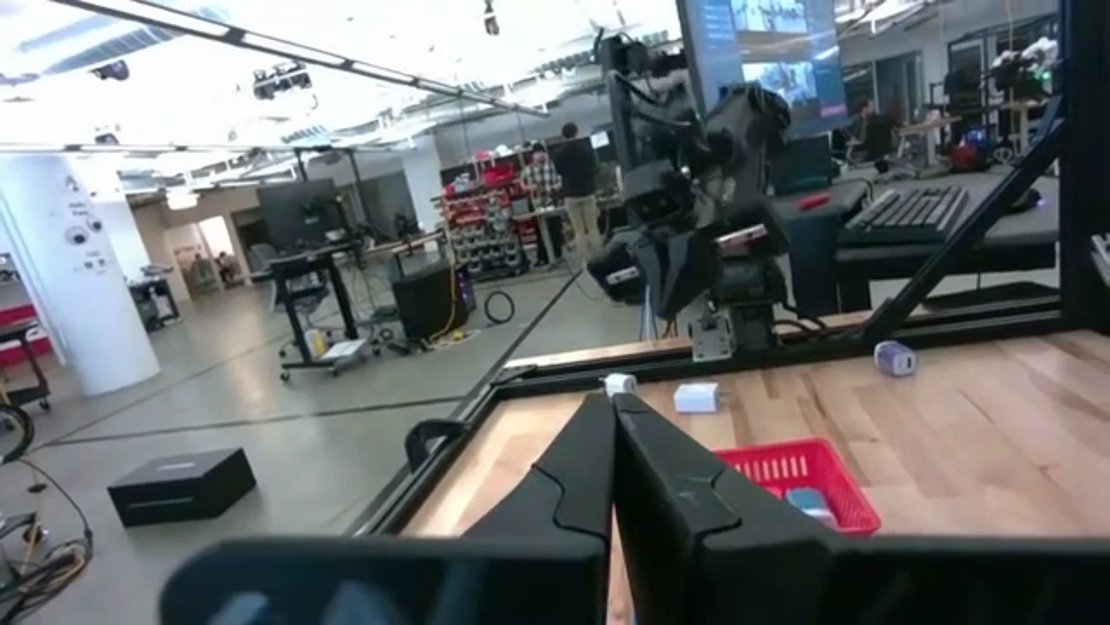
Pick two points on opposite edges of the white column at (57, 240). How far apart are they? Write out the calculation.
Real span ≈ 186.0 cm
Edge pixels: (23, 156), (119, 387)
Apparent span = √((119 - 23)² + (387 - 156)²) = 250 px
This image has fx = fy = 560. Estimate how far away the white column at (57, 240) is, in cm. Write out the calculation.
Distance = focal length · real span / apparent span = 560 · 186.0 / 250 = 416.6 cm
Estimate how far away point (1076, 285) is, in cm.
63.3
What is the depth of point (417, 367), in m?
3.906
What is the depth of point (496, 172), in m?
5.246
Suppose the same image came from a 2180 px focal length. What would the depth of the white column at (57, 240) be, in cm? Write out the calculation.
Distance = focal length · real span / apparent span = 2180 · 186.0 / 250 = 1621.9 cm
